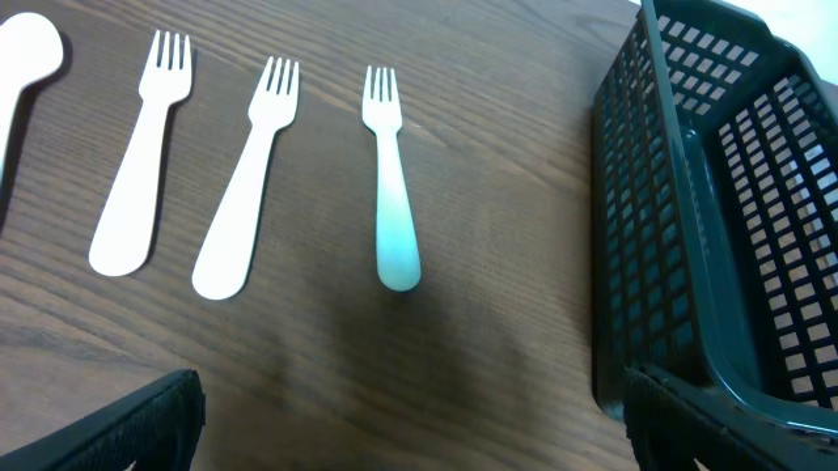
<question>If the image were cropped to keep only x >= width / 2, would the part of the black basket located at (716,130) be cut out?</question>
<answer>No</answer>
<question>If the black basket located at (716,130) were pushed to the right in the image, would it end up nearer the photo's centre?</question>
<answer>No</answer>
